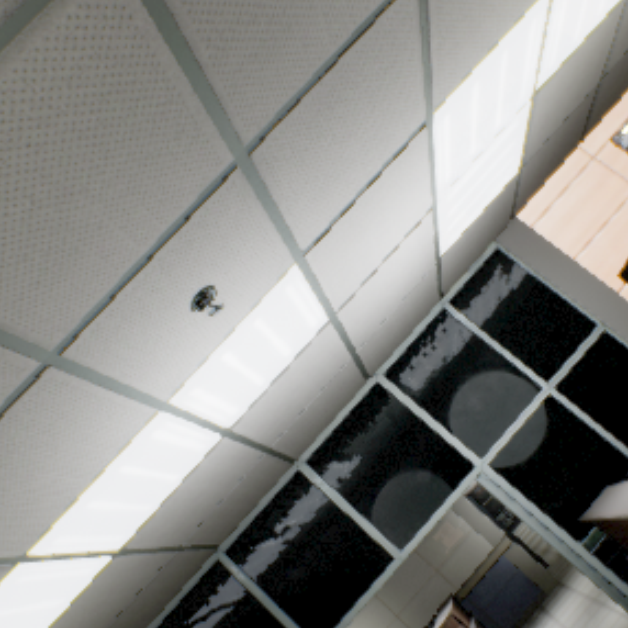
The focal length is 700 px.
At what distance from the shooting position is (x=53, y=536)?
353 centimetres

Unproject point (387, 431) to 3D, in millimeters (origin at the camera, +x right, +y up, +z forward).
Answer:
(686, -1092, 6274)

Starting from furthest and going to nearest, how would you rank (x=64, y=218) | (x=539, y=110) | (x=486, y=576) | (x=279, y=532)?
(x=486, y=576) → (x=279, y=532) → (x=539, y=110) → (x=64, y=218)

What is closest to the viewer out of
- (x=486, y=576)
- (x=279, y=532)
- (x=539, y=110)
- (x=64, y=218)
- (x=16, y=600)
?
(x=64, y=218)

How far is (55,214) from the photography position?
2.17 meters

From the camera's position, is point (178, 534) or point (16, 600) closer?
point (16, 600)

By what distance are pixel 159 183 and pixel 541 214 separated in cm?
496

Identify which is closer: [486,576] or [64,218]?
[64,218]

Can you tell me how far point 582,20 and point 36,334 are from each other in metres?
3.86

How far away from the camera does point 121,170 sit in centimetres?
226

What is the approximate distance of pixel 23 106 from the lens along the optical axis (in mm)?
1864

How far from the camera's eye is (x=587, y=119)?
632 centimetres

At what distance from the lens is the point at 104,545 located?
4111 millimetres

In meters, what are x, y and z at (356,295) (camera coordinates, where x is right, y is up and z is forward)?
(0.30, 0.10, 4.63)

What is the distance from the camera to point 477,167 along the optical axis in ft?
15.8

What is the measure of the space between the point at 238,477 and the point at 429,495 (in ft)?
5.92

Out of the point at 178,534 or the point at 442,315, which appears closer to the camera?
the point at 178,534

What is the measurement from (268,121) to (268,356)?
69.4 inches

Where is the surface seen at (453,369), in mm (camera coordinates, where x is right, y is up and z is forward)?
(1294, -537, 6324)

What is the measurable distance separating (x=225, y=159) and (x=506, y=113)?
257 cm

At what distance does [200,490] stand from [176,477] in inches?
21.8

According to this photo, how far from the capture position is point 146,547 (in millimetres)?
4698

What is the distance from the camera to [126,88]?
6.81ft
